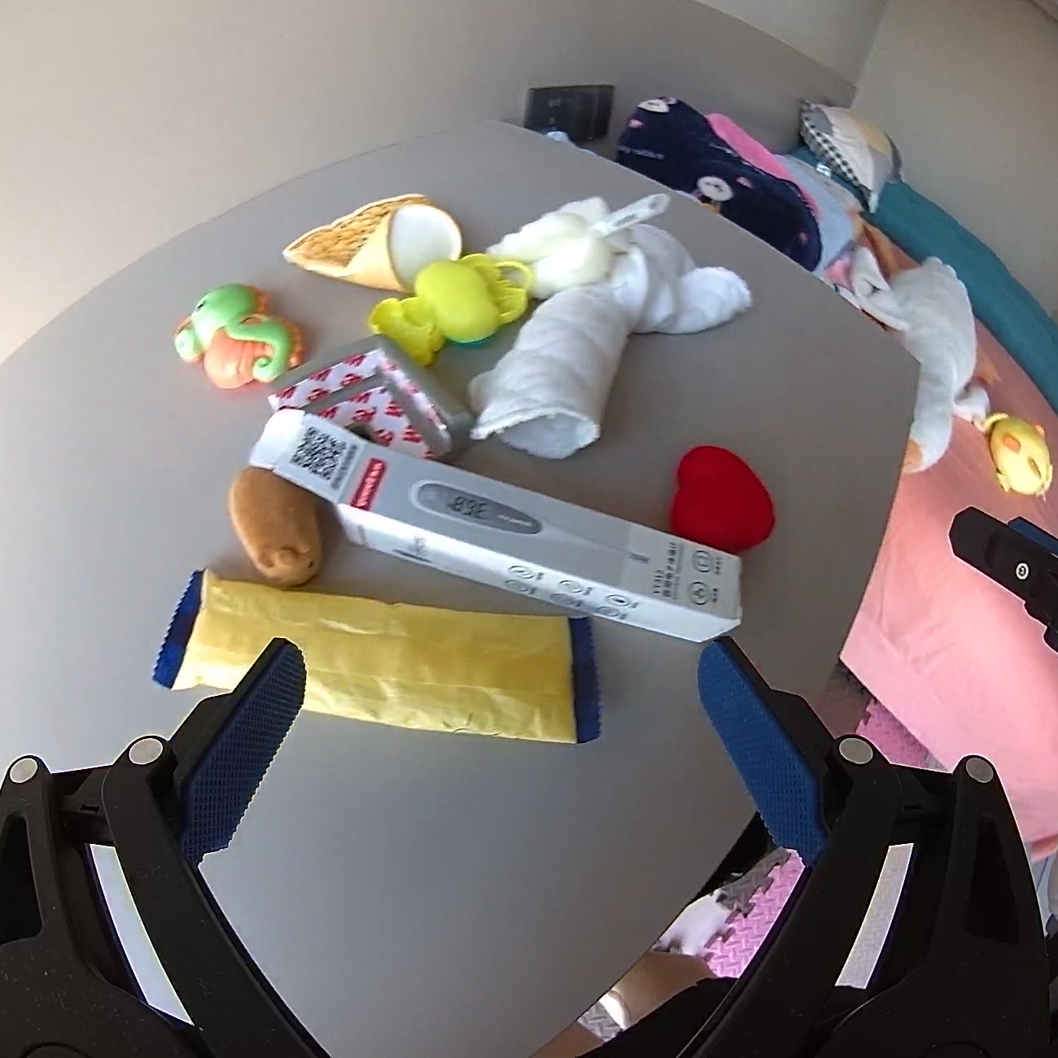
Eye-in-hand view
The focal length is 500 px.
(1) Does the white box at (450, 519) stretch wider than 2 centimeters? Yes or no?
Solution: yes
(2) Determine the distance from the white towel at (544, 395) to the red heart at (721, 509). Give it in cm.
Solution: approximately 8.2 centimeters
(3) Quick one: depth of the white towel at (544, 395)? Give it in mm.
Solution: approximately 170 millimeters
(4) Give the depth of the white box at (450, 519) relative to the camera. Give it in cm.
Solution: approximately 16.4 centimeters
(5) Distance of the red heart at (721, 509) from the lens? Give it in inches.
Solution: approximately 7.2 inches
